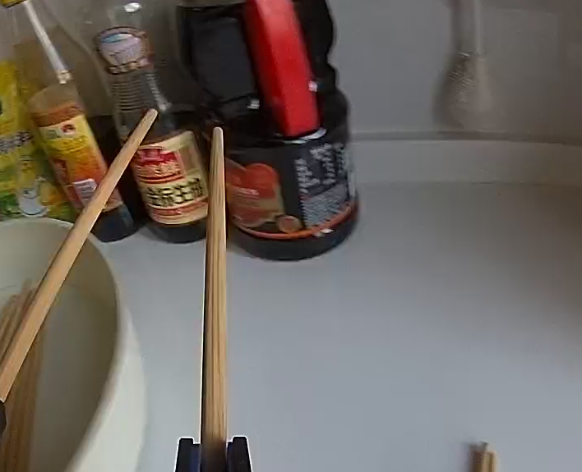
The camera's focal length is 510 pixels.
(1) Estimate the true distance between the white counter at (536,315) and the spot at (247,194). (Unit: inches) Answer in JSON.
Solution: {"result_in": 8.2}
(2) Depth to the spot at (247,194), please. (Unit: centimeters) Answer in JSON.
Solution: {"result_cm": 33.8}
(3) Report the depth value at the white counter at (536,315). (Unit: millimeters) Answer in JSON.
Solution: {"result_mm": 305}
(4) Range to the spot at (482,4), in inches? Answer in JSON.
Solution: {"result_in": 13.0}
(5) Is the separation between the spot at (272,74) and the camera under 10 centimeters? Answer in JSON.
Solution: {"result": false}
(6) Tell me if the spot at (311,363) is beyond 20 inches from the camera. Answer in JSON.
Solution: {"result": false}
